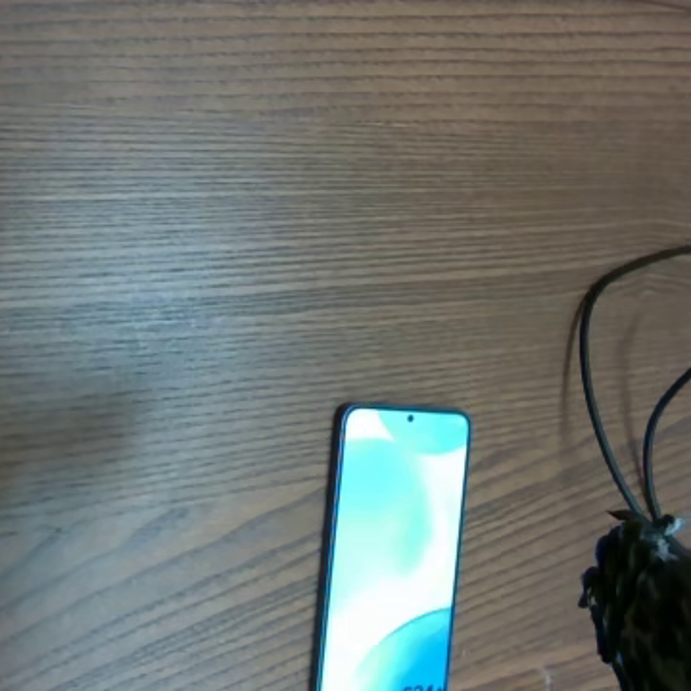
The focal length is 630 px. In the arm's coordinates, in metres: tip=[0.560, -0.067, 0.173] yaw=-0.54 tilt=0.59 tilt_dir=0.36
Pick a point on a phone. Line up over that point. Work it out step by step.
Phone: pixel (390, 574)
Spot straight below the gripper: (89, 425)
Gap right in the picture ≈ 0.143 m
Gap up in the picture ≈ -0.079 m
Picture right, in the arm's axes = (cos(yaw), sin(yaw)) = (cos(-0.54), sin(-0.54)) = (0.858, -0.514)
Picture up, in the arm's axes = (-sin(yaw), cos(yaw)) = (0.514, 0.858)
Move = gap right × picture right + gap up × picture up = 0.143 × (0.858, -0.514) + (-0.079) × (0.514, 0.858) = (0.082, -0.141) m
Goal = tip + move = (0.560, -0.067) + (0.082, -0.141) = (0.642, -0.208) m
Length of the move = √(0.082² + (-0.141)²) = 0.163 m
Lined up to begin with (within 0.02 m)? 0.163 ≥ 0.02, so no
